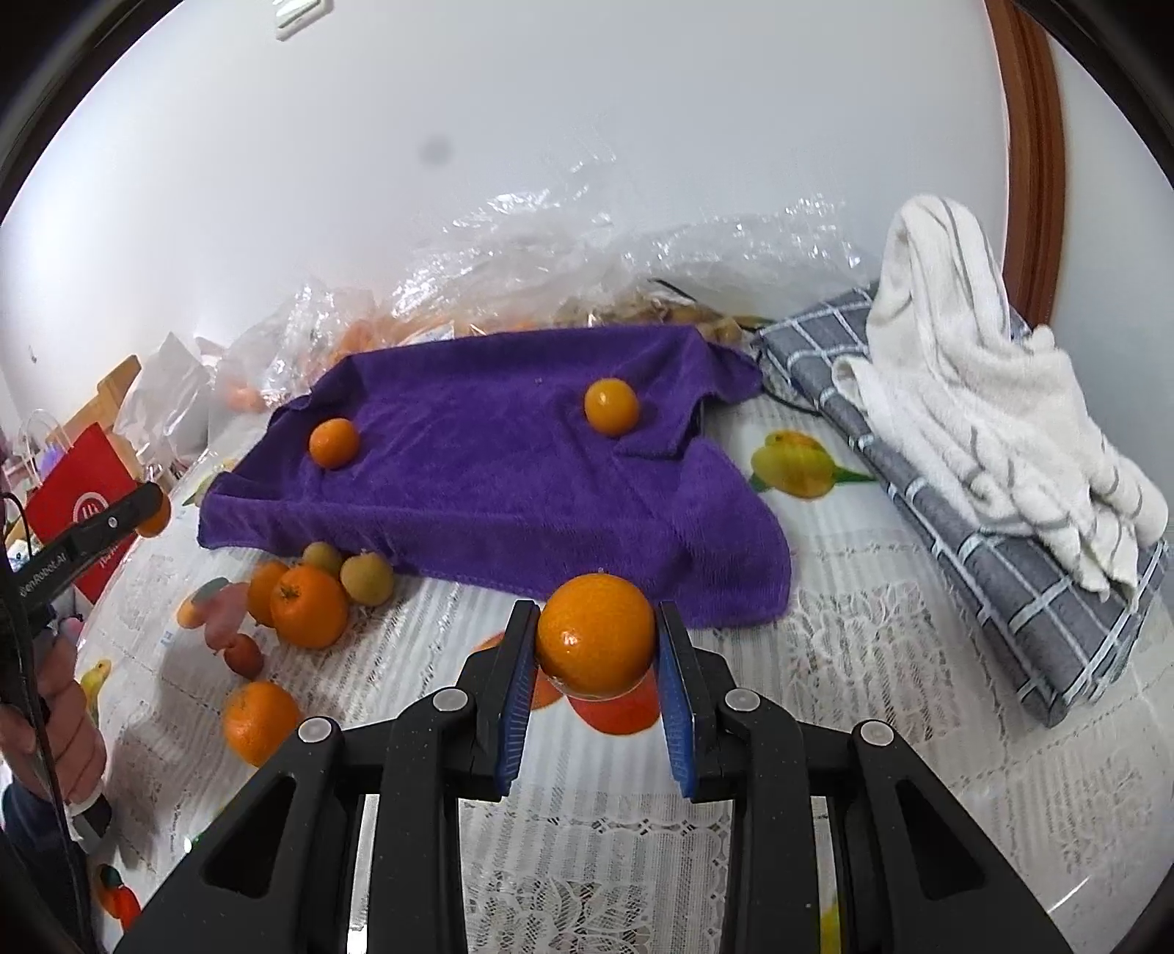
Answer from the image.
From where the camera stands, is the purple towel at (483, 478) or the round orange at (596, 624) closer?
The round orange.
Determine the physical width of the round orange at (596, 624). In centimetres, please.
Roughly 2.8 centimetres.
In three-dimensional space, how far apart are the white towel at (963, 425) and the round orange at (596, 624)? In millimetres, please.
Roughly 205 millimetres.
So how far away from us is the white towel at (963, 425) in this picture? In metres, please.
Roughly 0.168 metres.
